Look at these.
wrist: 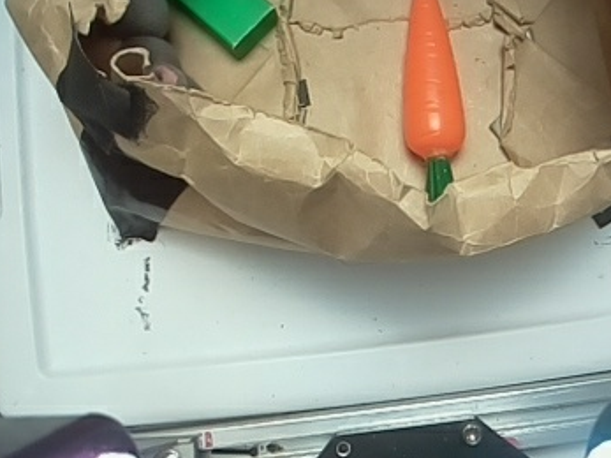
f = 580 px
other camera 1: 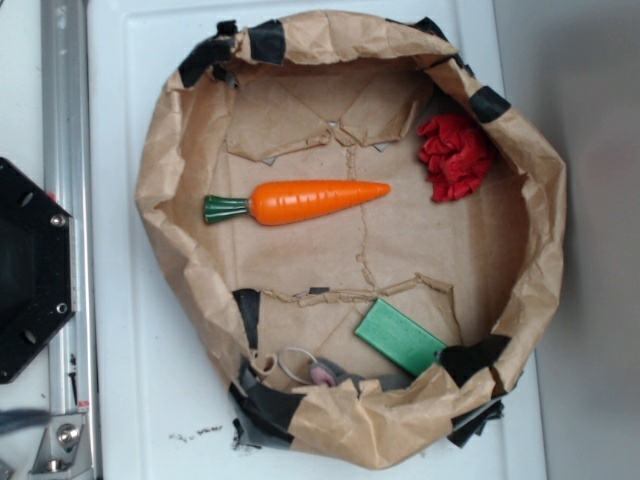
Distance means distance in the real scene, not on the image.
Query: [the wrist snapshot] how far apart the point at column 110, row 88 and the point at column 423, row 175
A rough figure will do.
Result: ~15 centimeters
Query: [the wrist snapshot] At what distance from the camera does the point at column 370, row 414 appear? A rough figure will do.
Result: ~29 centimeters
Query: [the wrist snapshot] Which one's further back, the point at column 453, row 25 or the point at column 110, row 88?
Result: the point at column 453, row 25
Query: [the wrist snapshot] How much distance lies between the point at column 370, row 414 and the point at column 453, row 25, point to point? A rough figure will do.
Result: ~20 centimeters
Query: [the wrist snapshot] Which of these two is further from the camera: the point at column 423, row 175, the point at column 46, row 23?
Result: the point at column 423, row 175
